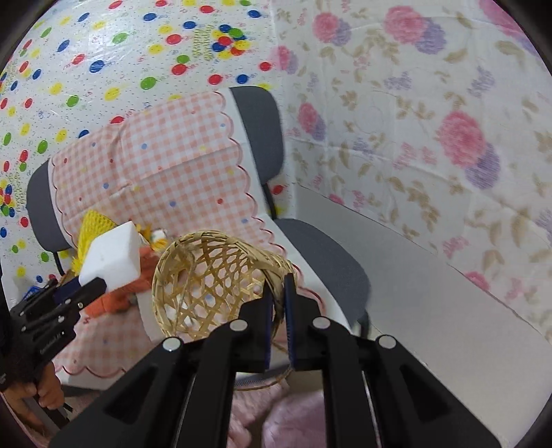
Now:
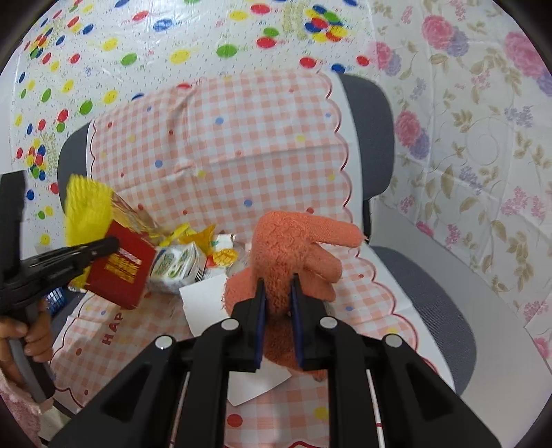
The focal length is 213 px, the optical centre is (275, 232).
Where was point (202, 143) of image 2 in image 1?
[134, 165]
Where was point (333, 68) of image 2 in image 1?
[238, 79]
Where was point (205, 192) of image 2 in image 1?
[141, 202]
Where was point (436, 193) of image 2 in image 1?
[337, 166]
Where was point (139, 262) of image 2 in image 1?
moved
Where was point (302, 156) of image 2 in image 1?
[206, 161]
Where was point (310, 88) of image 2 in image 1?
[208, 106]
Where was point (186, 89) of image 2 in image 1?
[118, 124]
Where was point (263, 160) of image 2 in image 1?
[178, 170]
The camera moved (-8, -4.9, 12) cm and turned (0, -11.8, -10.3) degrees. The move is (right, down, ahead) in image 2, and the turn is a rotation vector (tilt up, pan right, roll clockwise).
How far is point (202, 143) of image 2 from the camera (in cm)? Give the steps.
In image 1: (134, 165)
Lens distortion: too large to triangulate
Depth ≈ 33.6 cm
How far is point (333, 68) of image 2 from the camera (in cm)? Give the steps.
In image 1: (238, 79)
Lens distortion: too large to triangulate
Depth ≈ 46.2 cm
